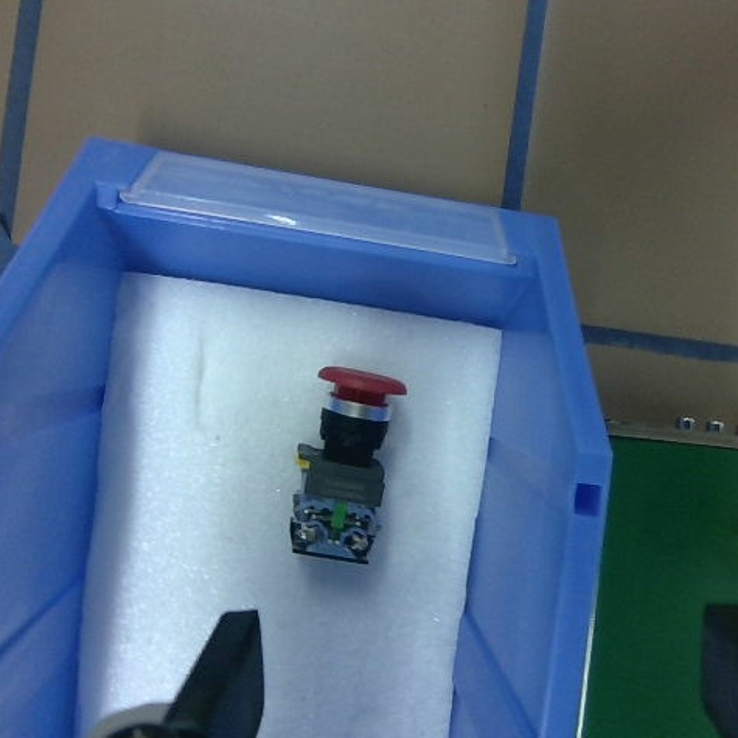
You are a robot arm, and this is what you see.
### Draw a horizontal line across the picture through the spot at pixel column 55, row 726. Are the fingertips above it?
yes

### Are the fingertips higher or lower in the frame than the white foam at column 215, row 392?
lower

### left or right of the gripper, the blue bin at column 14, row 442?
left

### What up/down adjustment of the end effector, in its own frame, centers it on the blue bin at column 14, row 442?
up: 24 mm

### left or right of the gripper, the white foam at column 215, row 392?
left

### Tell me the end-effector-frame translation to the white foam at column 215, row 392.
left: 105 mm, up: 28 mm, forward: 163 mm

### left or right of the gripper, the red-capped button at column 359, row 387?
left

